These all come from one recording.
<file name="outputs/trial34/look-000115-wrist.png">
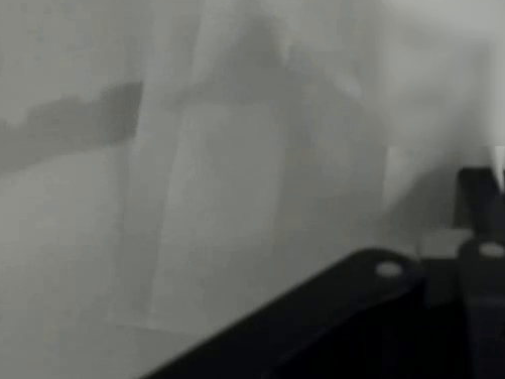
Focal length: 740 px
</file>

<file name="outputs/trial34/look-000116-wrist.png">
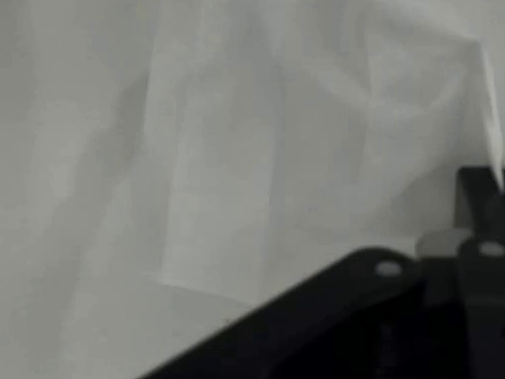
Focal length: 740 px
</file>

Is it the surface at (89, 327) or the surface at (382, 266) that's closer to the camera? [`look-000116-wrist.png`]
Closer: the surface at (382, 266)
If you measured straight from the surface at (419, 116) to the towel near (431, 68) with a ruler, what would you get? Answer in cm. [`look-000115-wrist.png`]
Somewhere around 1.1 centimeters.
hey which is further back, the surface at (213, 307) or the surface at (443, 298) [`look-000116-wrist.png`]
The surface at (213, 307), it's more distant.
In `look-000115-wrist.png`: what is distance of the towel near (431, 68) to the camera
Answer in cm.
16.5 centimeters or so.
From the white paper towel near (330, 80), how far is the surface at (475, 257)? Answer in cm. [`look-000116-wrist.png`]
6.9 centimeters or so.
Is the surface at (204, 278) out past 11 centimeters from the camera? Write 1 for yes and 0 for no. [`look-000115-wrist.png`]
1
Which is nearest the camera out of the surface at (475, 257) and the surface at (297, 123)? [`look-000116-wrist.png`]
I'd say the surface at (475, 257).
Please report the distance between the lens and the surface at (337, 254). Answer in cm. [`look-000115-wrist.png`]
17.6 centimeters from the camera.
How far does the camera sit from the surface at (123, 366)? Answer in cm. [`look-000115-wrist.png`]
The depth is 17.1 centimeters.
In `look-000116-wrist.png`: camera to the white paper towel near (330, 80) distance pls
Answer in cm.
Maybe 17.7 centimeters.
